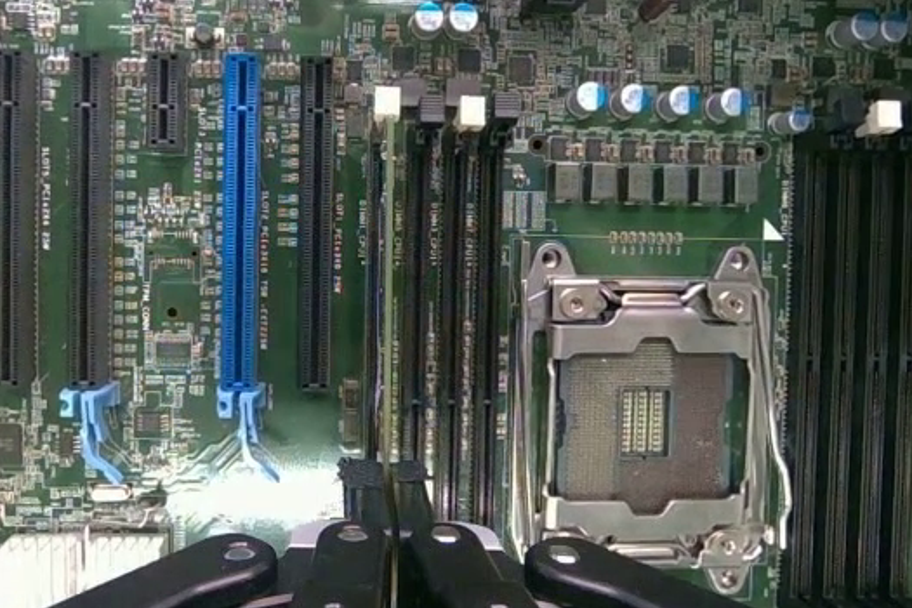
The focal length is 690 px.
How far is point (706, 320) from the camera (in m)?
0.196
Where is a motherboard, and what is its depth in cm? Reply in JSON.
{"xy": [209, 209], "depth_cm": 19.2}
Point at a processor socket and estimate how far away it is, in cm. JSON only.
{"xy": [645, 377], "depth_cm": 19.6}
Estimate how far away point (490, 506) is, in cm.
19.6
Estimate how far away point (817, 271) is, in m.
0.199
